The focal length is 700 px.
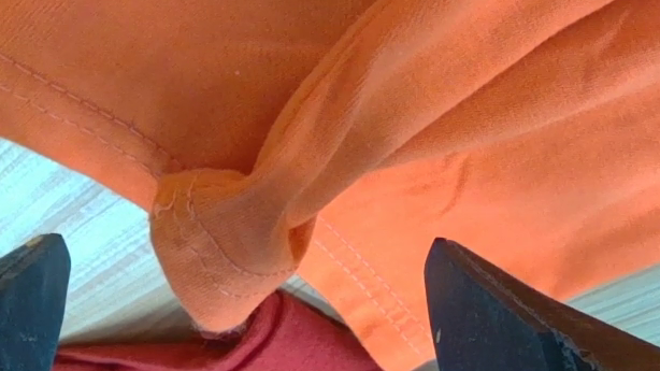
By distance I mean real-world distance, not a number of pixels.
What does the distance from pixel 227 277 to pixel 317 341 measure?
0.250 ft

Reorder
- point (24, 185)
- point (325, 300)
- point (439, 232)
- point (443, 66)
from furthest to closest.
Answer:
point (325, 300)
point (439, 232)
point (24, 185)
point (443, 66)

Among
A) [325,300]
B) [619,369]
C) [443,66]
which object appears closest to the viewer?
[619,369]

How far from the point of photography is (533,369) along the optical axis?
0.097 m

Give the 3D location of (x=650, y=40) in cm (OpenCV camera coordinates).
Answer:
(6.4, -2.9, 14.7)

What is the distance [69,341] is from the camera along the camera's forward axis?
9.39 inches

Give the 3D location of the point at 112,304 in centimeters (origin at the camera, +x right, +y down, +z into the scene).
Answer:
(-7.2, 3.9, 22.3)

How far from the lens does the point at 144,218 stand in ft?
0.629

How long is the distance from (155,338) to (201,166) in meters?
0.107

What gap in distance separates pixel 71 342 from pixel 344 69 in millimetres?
159

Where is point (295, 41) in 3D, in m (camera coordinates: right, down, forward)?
(-0.008, -0.030, 0.146)

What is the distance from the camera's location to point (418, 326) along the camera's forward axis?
0.221 metres

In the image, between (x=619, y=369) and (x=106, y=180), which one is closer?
(x=619, y=369)

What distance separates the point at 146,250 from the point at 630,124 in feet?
0.438

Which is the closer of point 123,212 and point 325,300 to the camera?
point 123,212

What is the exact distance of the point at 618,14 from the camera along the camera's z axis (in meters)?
0.146

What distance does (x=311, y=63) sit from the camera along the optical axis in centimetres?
14.8

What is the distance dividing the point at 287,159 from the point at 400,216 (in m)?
0.061

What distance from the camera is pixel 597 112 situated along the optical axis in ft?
0.566

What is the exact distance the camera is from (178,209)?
147 mm

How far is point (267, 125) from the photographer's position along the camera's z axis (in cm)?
15.4

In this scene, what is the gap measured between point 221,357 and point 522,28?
0.436ft

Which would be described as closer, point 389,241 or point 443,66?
point 443,66
